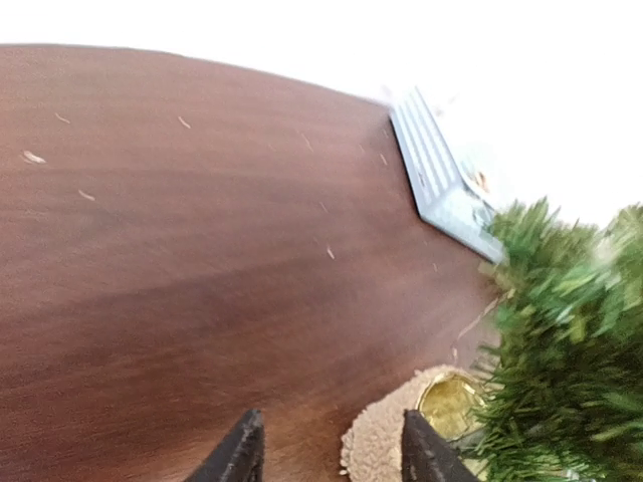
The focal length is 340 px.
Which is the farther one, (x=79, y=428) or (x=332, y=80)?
(x=332, y=80)

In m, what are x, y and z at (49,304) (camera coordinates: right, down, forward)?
(-0.155, 0.029, 0.141)

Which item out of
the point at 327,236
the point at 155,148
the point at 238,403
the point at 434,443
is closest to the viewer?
the point at 434,443

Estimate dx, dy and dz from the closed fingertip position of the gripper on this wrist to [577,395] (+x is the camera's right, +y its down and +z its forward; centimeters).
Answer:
(10.2, 0.7, 1.3)

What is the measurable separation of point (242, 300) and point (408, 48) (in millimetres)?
553

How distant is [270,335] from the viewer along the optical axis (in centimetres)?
21.8

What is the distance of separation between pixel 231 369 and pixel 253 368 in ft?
0.049

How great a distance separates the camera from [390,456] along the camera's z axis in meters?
0.156

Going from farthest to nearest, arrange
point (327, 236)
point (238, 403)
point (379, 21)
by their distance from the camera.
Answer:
point (379, 21) > point (327, 236) > point (238, 403)

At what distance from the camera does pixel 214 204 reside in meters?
0.248

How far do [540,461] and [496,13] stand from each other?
754 mm

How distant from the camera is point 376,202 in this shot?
38.7cm

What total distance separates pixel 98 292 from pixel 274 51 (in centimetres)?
41.5

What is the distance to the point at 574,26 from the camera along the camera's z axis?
504mm

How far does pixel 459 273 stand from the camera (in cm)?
42.0

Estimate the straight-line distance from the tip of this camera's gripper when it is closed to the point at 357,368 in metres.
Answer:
0.156

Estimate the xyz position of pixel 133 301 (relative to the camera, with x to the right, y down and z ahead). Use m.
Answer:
(-0.116, 0.029, 0.174)

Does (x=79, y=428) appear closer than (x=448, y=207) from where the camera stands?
Yes

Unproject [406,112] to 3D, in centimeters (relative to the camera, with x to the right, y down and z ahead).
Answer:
(12.9, -23.6, 53.2)

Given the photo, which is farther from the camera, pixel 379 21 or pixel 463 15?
pixel 463 15

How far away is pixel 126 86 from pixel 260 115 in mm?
150

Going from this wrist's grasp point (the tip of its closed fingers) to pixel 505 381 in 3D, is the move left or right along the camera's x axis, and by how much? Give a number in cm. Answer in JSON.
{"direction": "right", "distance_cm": 7.9}

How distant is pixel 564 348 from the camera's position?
10.4 centimetres

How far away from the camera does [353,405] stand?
0.224 m

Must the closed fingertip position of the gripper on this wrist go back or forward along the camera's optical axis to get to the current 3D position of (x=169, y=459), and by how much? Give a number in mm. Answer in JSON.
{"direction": "forward", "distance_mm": 46}

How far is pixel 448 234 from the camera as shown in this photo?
45.4 cm

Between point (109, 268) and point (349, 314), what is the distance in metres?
0.181
